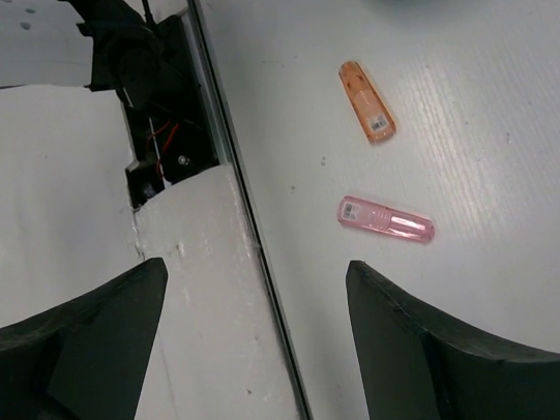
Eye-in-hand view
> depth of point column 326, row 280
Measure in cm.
Approximately 39.0 centimetres.
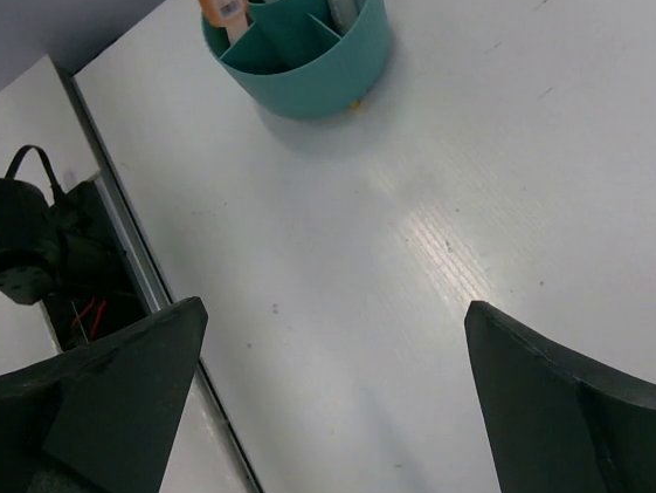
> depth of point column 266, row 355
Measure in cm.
Approximately 40.5 centimetres.
